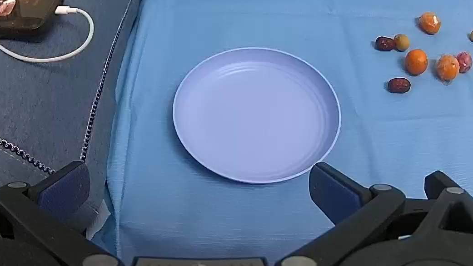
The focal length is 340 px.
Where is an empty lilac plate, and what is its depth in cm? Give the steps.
Location: (207, 116)
Endpoints: (172, 115), (341, 115)
Apparent span = 341 - 172 = 169 px
Actual span ≈ 20.1 cm
Depth = focal length · actual span / apparent span = 340 · 20.1 / 169 = 40.4 cm
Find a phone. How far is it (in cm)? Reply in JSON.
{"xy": [0, 11], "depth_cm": 31.6}
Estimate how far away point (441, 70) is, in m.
0.42
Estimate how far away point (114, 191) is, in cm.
34.1
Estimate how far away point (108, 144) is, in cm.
37.6
